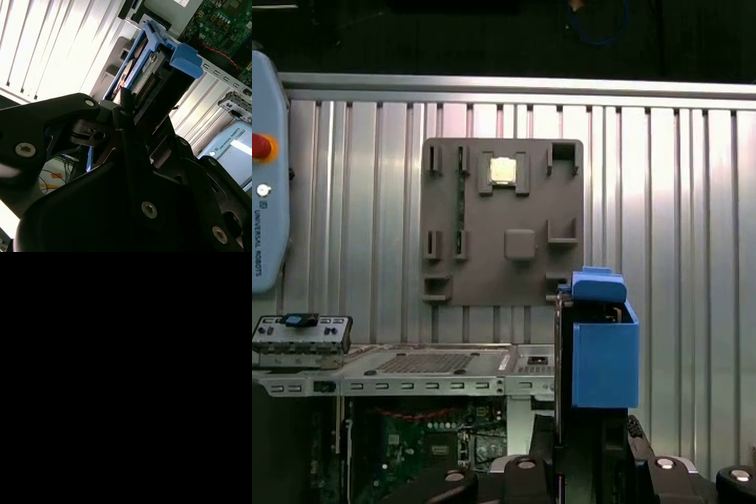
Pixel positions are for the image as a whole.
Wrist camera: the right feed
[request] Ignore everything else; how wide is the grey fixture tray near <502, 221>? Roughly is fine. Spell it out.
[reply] Two hundred eight millimetres.
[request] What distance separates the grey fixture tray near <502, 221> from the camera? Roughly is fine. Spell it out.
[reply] Five hundred thirty-six millimetres.
